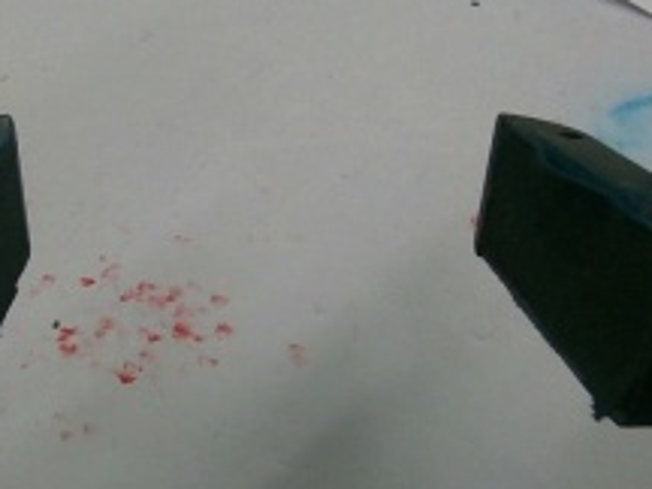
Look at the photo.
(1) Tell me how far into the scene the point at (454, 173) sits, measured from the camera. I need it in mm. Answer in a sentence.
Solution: In camera coordinates, the point at (454, 173) has a depth of 177 mm.
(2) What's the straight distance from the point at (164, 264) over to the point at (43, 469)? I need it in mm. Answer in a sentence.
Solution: A string stretched from the point at (164, 264) to the point at (43, 469) would measure 57 mm.
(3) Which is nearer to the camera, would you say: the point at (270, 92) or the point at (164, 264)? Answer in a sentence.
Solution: Checking the point at (270, 92) against the point at (164, 264), the one with less depth is the point at (164, 264).
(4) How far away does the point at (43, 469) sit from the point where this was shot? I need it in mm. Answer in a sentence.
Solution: Looking through the camera, the point at (43, 469) is about 142 mm away.
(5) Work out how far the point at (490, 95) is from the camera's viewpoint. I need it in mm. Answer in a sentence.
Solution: Relative to the camera, the point at (490, 95) sits at a depth of 190 mm.
